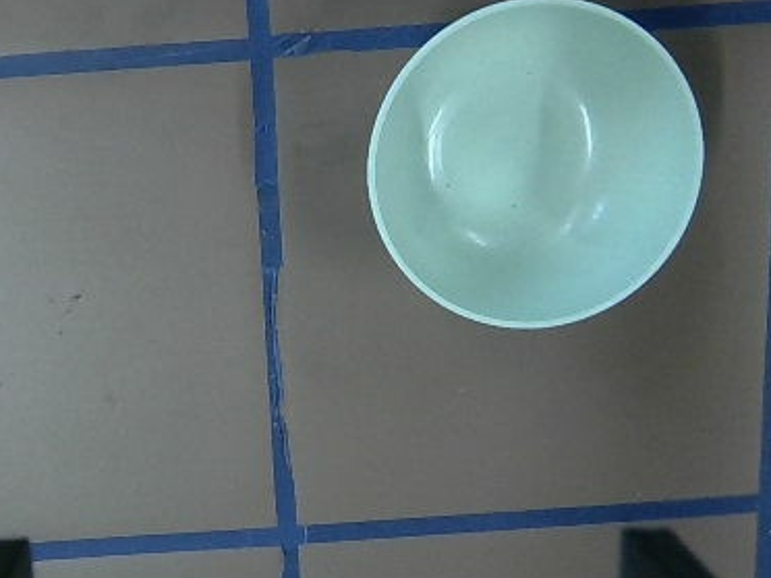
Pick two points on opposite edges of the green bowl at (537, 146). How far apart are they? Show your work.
Real size ≈ 13.5 cm
Edges: (383, 239), (687, 87)
Size in pixels = √((687 − 383)² + (239 − 87)²) = 340 px
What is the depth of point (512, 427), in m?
0.473
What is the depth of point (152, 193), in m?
0.449
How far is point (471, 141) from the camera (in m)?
0.442
